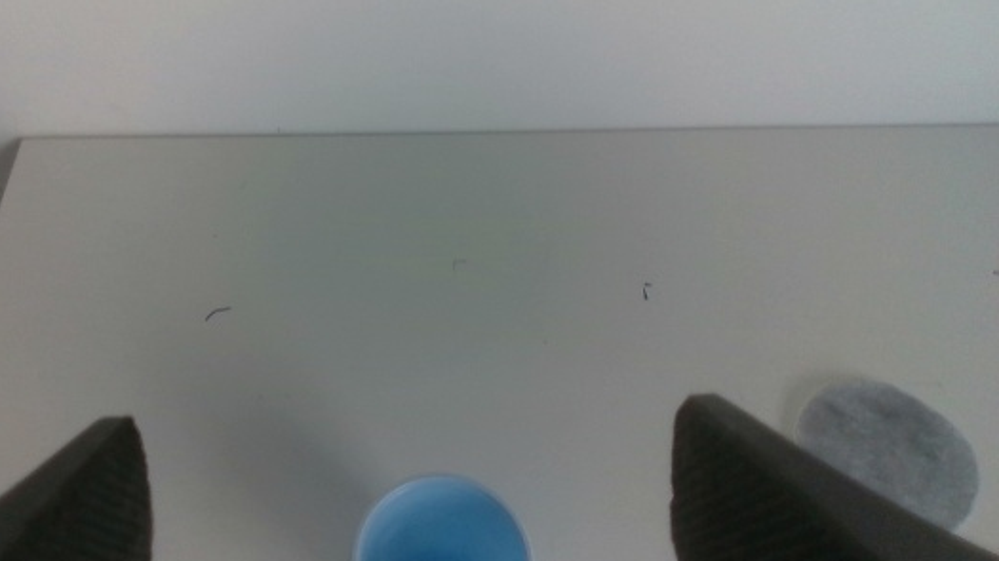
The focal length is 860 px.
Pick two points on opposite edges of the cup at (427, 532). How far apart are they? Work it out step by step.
True span ≈ 6.6 cm
Opposite edges: (360, 532), (522, 532)
Apparent span = 522 - 360 = 162 px
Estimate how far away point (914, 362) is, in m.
0.494
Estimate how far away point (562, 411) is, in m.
0.470
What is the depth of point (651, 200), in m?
0.573
